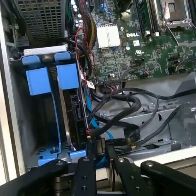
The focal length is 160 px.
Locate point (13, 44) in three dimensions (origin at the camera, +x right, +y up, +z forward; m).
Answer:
(-0.092, 0.058, 0.172)

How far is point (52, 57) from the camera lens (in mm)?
173

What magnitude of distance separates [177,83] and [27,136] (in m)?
0.321

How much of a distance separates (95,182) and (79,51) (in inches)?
8.12

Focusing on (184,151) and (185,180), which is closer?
(185,180)

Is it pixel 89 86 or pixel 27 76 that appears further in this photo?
pixel 89 86

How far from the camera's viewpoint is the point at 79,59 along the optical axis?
0.868 ft

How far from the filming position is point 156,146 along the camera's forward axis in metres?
0.236

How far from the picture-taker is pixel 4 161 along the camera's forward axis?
0.961 ft

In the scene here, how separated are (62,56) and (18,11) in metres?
0.077

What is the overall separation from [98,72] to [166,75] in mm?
147

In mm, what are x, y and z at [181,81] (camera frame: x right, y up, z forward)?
(181, 35, 369)

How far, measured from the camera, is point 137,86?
34.9cm

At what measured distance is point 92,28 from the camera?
255 mm

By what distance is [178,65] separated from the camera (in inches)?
13.45

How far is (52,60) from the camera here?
17.5cm

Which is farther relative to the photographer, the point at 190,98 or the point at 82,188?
the point at 190,98

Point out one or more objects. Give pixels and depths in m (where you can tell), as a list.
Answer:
- disk (76, 108): 0.169 m
- perforated cage (44, 19): 0.205 m
- blue wire (110, 135)
